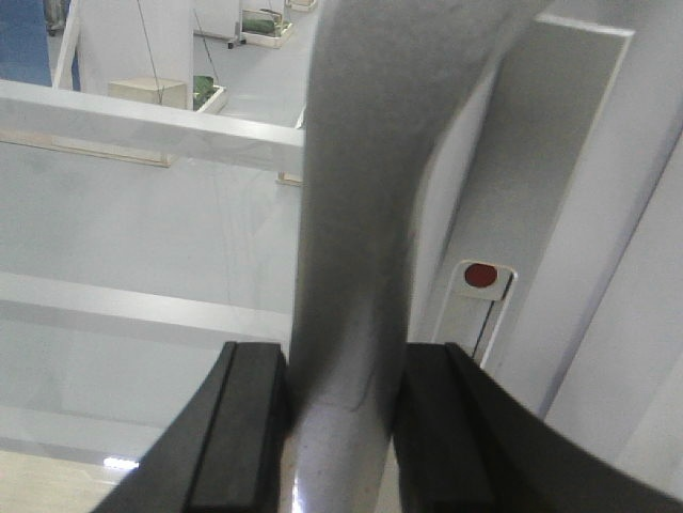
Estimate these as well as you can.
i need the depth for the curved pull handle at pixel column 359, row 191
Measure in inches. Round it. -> 3
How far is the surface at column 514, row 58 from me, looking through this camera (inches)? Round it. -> 7
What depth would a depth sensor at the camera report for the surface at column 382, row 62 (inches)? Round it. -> 3
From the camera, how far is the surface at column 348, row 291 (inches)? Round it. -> 3
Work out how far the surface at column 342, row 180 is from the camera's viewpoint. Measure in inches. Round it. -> 3
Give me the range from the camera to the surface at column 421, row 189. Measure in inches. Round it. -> 3
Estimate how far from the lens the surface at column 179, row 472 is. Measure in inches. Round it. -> 3
